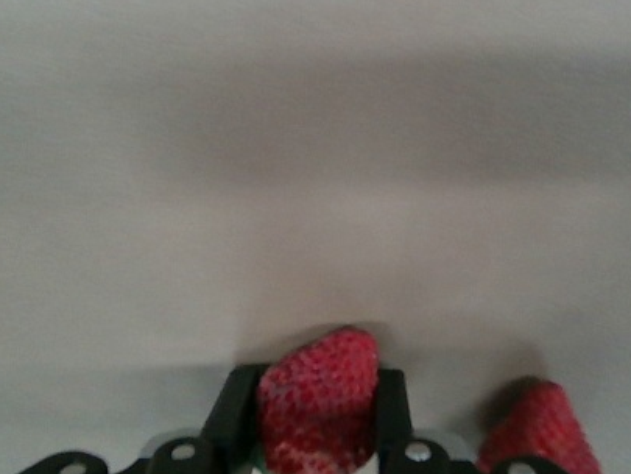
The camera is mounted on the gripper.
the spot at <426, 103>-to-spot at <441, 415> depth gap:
0.035 m.
